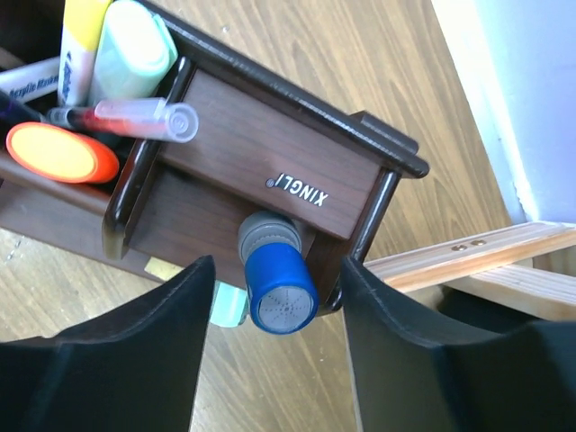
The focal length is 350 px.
(1) Which is at a greater distance from the camera, the point at (59, 22) or the point at (393, 400)?
Solution: The point at (59, 22).
(2) Which is at a greater distance from the camera, the point at (470, 232) or the point at (223, 92)?
Solution: The point at (470, 232).
(3) Which is at a greater distance from the camera, the point at (119, 109) or the point at (230, 373)?
Solution: The point at (230, 373).
(4) what's the real distance the point at (470, 232) to the point at (393, 400)
Answer in cm.
Solution: Approx. 31.9 centimetres.
(5) Estimate depth: the point at (409, 225). Answer in cm.
Solution: Approx. 32.9 centimetres.
